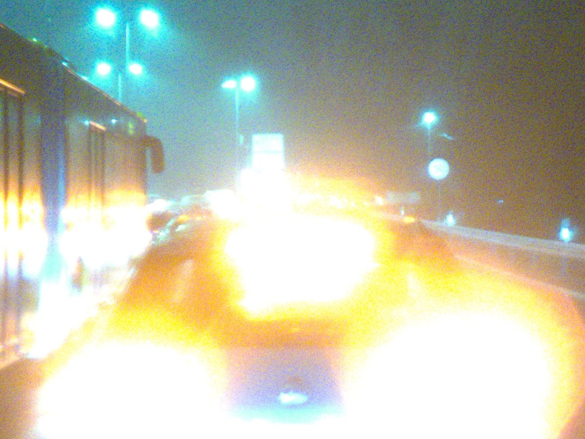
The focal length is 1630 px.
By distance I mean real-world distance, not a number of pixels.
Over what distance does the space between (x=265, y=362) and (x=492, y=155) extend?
58478mm

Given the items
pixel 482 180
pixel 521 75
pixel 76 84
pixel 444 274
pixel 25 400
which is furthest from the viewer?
pixel 521 75

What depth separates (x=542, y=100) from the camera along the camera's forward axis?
74.9m

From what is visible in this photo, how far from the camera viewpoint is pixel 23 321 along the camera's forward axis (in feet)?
39.9

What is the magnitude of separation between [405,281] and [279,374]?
1.85 feet

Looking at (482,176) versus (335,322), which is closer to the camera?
(335,322)

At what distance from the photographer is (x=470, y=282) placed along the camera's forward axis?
579cm

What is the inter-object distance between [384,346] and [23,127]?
7.00 metres

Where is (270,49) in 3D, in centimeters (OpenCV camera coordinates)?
(-7, -57, 557)

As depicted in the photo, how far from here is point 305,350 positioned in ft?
17.9

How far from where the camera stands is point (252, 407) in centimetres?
542

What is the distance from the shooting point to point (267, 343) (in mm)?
5474

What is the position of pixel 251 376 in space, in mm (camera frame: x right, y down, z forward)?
(-136, 518, 5424)

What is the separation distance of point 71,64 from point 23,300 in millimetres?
3652

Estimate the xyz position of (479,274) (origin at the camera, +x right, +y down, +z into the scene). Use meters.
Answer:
(0.65, 0.19, 5.65)

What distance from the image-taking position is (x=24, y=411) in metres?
12.0

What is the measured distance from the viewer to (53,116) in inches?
551

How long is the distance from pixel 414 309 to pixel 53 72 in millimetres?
9064

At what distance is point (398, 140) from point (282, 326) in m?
0.75

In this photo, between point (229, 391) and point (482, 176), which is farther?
point (482, 176)

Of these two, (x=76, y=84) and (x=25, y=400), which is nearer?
(x=25, y=400)

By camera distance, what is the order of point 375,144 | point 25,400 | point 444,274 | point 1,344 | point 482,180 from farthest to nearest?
point 482,180, point 25,400, point 1,344, point 444,274, point 375,144

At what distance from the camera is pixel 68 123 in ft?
48.3
